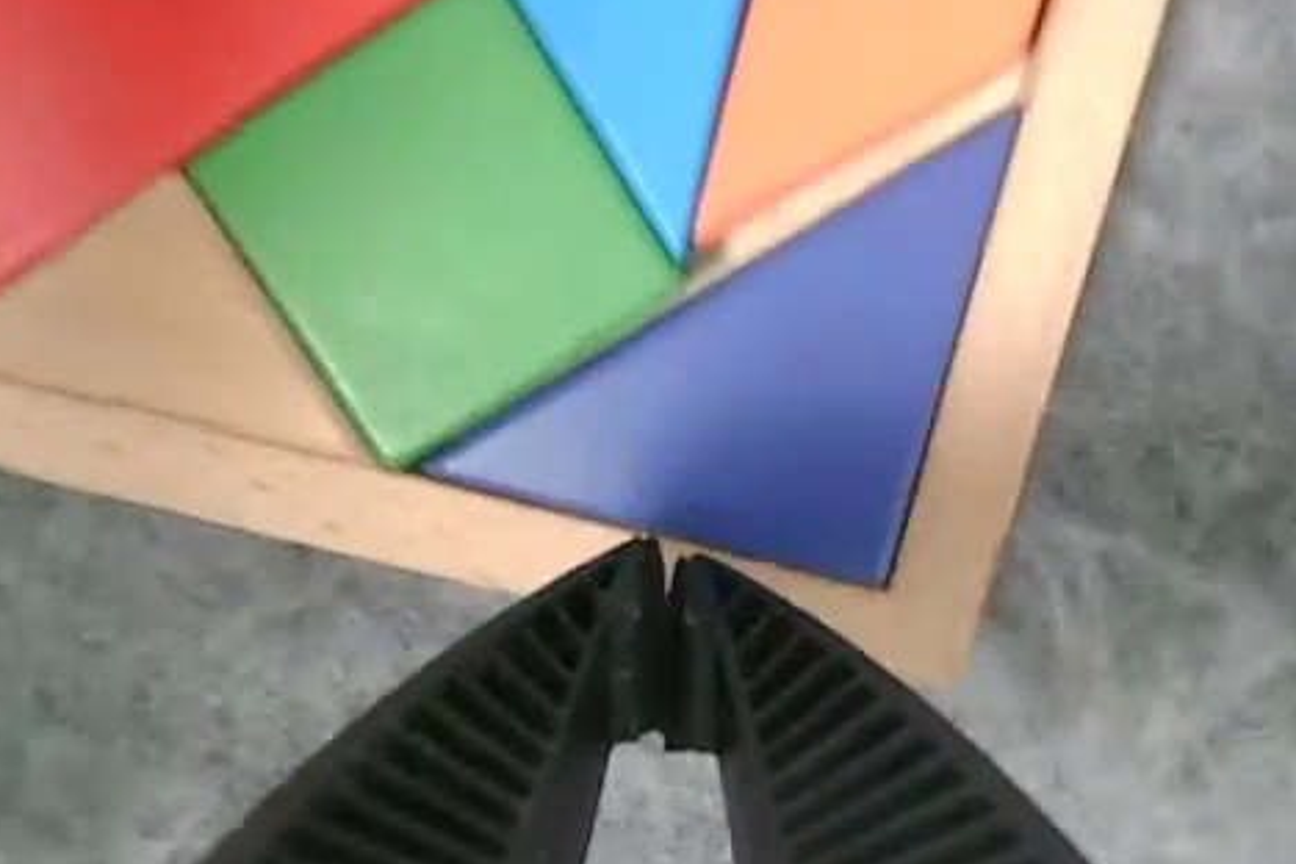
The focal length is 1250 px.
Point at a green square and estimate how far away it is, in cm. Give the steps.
Pixel: (433, 217)
Edges: (335, 65), (544, 378)
Span in pixels = √((544 − 335)² + (378 − 65)²) = 376 px
Actual span ≈ 3.8 cm
Depth = focal length × actual span ÷ span in pixels = 1250 × 3.8 ÷ 376 = 12.6 cm
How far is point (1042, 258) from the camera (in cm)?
12.4
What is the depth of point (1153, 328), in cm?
13.1
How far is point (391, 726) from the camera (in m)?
0.095
